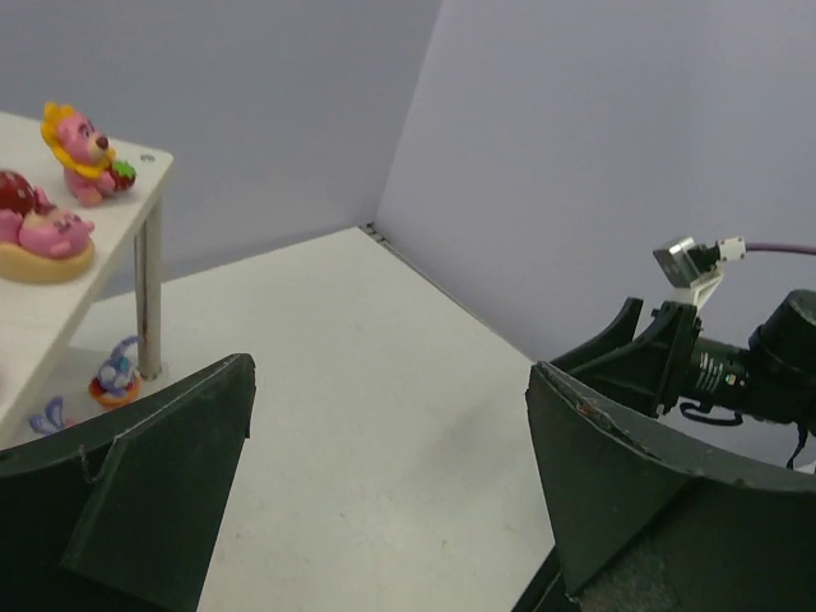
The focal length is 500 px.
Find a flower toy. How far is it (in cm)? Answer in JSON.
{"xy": [97, 175], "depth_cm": 35.0}
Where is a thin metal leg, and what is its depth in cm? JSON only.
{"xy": [148, 239], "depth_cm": 48.2}
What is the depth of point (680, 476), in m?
0.066
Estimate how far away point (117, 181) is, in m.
0.363
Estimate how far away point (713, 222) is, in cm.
74.3
